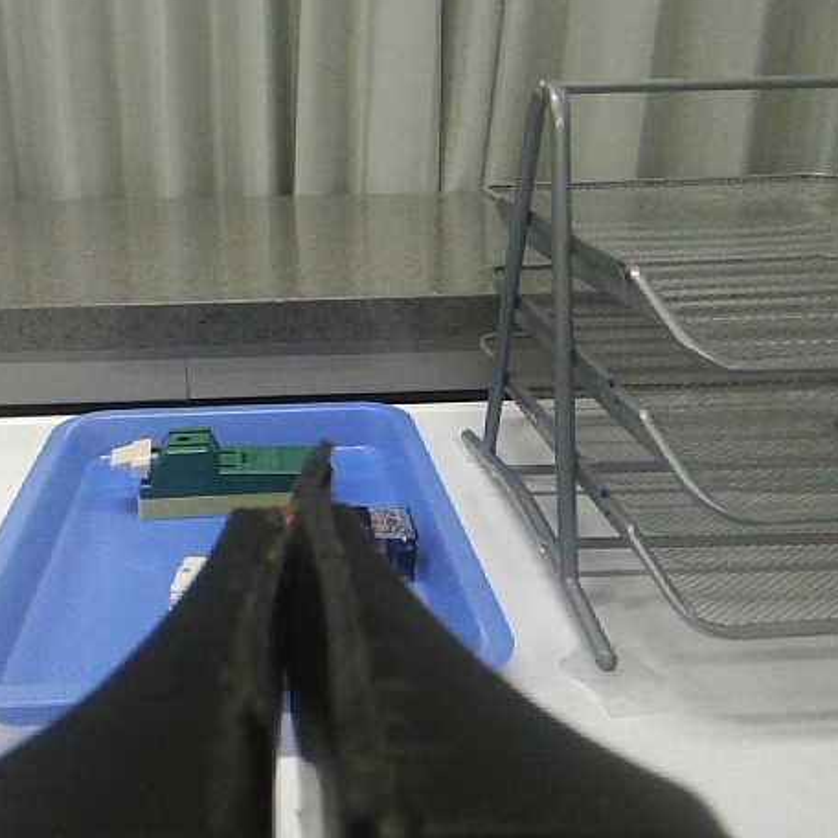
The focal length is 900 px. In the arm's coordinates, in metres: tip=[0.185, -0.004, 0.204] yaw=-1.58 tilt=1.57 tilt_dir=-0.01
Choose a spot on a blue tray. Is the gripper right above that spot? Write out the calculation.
Blue tray: at (30, 601)
Spot straight below the gripper: below the image
Offset right in the image ≈ -0.117 m
Offset up in the image ≈ 0.300 m
Image right, in the arm's axes = (cos(yaw), sin(yaw)) = (cos(-1.58), sin(-1.58)) = (-0.009, -1.000)
Image up, in the arm's axes = (-sin(yaw), cos(yaw)) = (1.000, -0.009)
Move = offset right × image right + offset up × image up = -0.117 × (-0.009, -1.000) + 0.300 × (1.000, -0.009) = (0.301, 0.114) m
Goal = tip + move = (0.185, -0.004) + (0.301, 0.114) = (0.486, 0.110) m
Distance to move = √(0.301² + 0.114²) = 0.322 m
Lined up (within 0.02 m)? 0.322 ≥ 0.02, so no
